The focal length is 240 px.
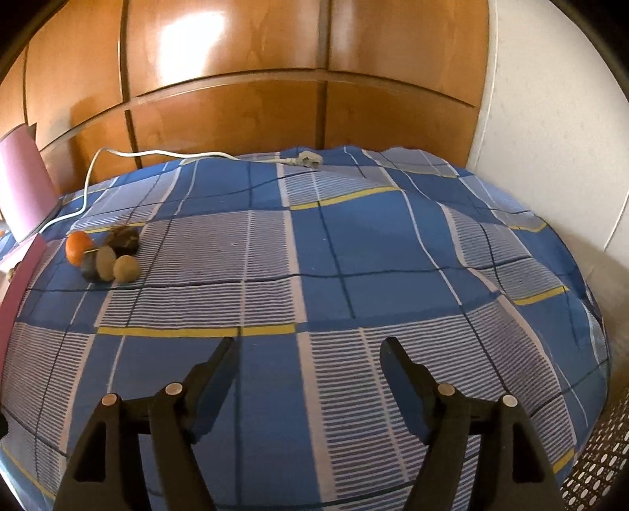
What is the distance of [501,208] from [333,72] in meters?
0.394

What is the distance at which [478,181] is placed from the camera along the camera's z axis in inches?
14.36

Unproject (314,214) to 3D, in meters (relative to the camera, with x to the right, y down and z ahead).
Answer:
(0.006, -0.064, 0.257)

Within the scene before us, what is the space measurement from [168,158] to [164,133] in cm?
5.5

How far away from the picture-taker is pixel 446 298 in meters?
0.178

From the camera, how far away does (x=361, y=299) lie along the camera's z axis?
0.176 m

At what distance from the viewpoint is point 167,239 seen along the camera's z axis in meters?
0.222

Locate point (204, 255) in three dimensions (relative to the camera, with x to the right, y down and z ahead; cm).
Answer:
(-9.6, -1.7, 20.7)

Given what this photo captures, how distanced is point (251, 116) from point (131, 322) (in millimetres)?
404

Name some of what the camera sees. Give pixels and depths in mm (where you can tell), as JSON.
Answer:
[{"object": "white wall", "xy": [550, 138]}, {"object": "orange", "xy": [78, 246]}, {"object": "plug", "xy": [311, 160], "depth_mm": 331}]

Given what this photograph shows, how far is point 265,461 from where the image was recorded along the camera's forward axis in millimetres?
93

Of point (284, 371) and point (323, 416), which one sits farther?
point (284, 371)

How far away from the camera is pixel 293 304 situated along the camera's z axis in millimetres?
171

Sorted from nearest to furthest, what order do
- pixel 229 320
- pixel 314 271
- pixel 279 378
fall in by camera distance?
pixel 279 378 → pixel 229 320 → pixel 314 271

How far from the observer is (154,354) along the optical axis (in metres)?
0.132

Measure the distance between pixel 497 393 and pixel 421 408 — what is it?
0.370 ft

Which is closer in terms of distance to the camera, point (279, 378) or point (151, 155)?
point (279, 378)

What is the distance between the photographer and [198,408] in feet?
0.206
